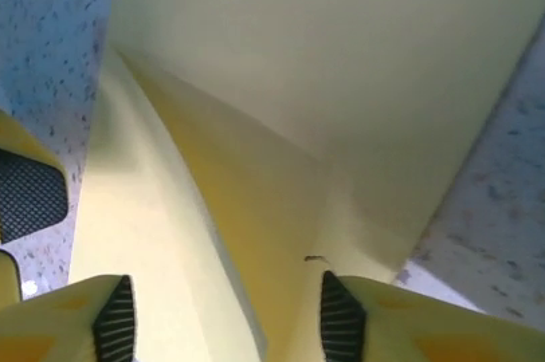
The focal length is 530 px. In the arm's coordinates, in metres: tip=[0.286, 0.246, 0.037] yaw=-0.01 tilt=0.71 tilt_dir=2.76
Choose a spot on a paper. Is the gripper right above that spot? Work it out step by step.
Paper: pixel (193, 317)
Where the gripper would land: (312, 238)
Error right in the image ≈ -0.038 m
Error up in the image ≈ -0.036 m
Image right, in the arm's axes = (cos(yaw), sin(yaw)) = (cos(-0.01), sin(-0.01)) = (1.000, -0.010)
Image up, in the arm's axes = (-sin(yaw), cos(yaw)) = (0.010, 1.000)
Move = error right * image right + error up * image up = -0.038 * (1.000, -0.010) + (-0.036) * (0.010, 1.000) = (-0.038, -0.036) m
Target = tip + move = (0.286, 0.246) + (-0.038, -0.036) = (0.248, 0.210) m
Length of the move = sqrt((-0.038)^2 + (-0.036)^2) = 0.052 m
Lined up (within 0.02 m)? 0.052 >= 0.02, so no
